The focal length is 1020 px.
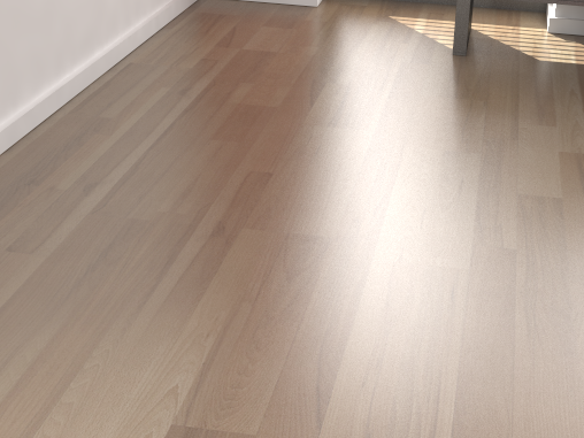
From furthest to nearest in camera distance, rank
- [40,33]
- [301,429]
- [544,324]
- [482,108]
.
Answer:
[482,108] > [40,33] > [544,324] > [301,429]

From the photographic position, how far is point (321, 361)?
191 cm

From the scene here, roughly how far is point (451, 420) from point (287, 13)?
2668mm

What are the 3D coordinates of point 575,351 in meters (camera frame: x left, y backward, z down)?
(-0.54, -1.94, 0.25)

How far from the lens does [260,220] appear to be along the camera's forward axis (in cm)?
243

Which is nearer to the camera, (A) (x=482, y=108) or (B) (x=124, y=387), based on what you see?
(B) (x=124, y=387)

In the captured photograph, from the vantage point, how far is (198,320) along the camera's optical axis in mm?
2032

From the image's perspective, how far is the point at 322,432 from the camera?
1723 mm

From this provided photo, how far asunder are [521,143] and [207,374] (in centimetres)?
140

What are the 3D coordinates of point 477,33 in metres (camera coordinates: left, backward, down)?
(-0.73, -3.93, -0.73)

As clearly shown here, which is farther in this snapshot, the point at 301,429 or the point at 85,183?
the point at 85,183

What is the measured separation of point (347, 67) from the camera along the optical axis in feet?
11.5

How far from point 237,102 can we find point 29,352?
1.39 meters

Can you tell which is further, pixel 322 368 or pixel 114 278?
pixel 114 278

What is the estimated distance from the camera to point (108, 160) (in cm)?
273

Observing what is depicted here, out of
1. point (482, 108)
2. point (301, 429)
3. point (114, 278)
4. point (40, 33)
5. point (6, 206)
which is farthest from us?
point (482, 108)

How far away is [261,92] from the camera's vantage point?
3242mm

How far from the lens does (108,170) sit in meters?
2.67

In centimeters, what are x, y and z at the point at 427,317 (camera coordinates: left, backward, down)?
(-27, -204, 20)

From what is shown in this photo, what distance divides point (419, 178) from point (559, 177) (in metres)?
0.38

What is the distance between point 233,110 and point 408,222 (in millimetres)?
869

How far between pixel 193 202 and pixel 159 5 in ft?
5.22

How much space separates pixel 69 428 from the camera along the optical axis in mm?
1736
